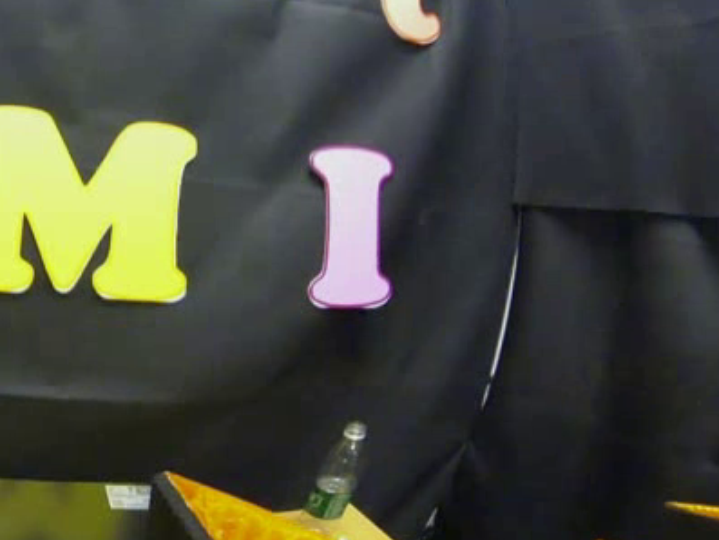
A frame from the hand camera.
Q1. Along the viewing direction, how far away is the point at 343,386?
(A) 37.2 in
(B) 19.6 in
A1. A

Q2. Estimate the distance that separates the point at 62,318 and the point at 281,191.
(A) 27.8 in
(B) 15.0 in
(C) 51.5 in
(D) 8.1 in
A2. B

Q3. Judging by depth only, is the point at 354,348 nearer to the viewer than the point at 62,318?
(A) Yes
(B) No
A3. B

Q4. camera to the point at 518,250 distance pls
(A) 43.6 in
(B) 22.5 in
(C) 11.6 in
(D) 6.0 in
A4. A

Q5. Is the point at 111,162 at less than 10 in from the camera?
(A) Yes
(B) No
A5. B

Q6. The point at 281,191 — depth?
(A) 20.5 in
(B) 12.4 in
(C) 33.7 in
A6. C

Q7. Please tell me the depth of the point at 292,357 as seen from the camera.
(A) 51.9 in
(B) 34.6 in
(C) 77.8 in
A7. B

